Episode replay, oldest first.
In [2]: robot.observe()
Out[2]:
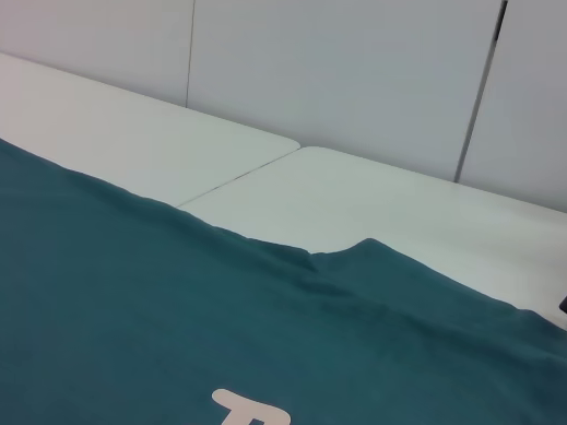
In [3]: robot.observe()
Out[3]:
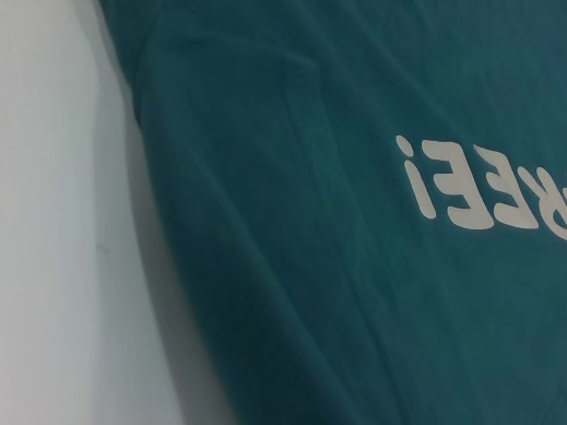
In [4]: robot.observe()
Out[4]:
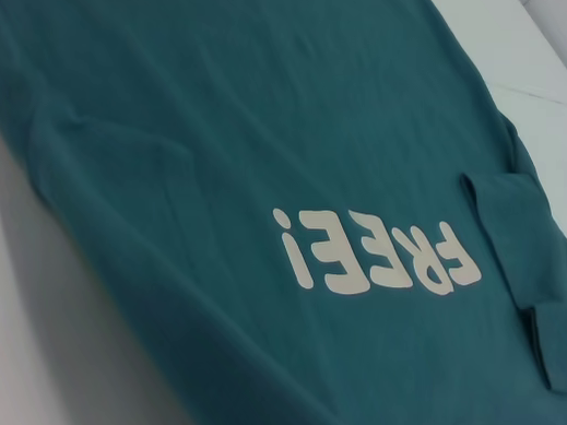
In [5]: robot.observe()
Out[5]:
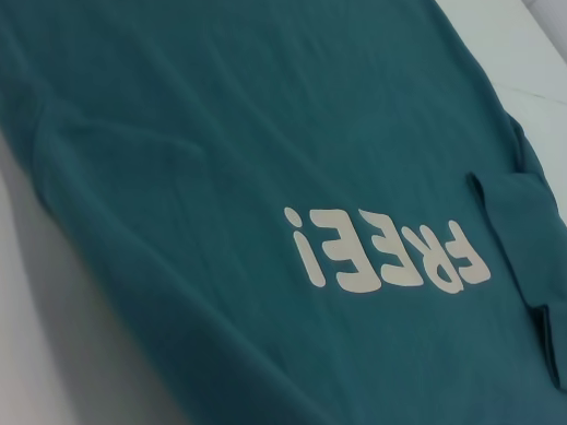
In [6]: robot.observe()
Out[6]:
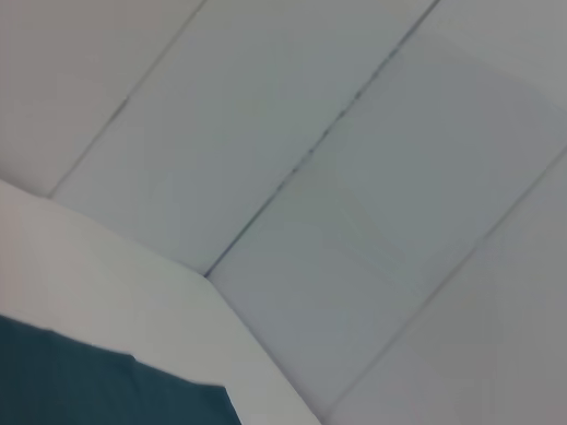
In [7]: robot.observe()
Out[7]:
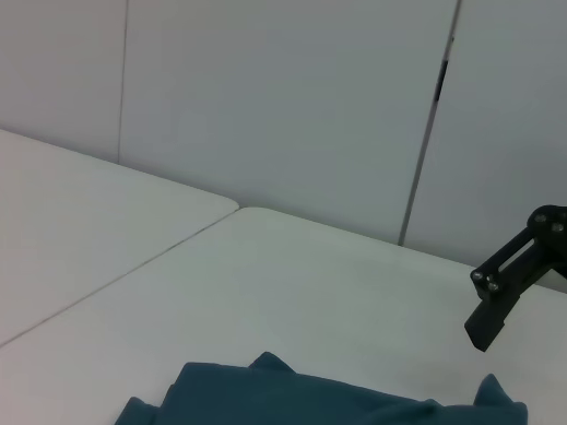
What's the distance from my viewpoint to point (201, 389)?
roughly 17.1 in
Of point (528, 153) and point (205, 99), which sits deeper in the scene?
point (205, 99)
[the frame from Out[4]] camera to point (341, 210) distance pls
roughly 15.7 in
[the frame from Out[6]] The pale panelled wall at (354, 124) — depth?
roughly 49.3 in
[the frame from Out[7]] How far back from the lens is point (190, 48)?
roughly 31.4 in
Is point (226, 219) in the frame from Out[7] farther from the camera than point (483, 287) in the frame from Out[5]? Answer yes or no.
yes
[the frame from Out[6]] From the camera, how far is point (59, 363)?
roughly 24.2 in
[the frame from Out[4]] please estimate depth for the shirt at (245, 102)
roughly 15.8 in
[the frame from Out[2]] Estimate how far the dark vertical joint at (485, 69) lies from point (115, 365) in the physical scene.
roughly 21.7 in
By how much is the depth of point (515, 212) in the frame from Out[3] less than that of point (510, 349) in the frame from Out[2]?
2.8 in
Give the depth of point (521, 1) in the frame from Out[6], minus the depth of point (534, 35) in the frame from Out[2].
17.1 in
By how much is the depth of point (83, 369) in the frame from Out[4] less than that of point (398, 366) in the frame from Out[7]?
10.5 in
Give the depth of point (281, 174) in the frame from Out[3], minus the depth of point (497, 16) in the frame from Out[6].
-35.3 in
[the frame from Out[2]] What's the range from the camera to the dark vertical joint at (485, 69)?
roughly 29.8 in
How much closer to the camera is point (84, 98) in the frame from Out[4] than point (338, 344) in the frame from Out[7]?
8.4 in
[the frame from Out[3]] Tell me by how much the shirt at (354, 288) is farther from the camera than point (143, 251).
roughly 1.5 in
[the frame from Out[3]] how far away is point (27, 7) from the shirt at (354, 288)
roughly 6.6 in
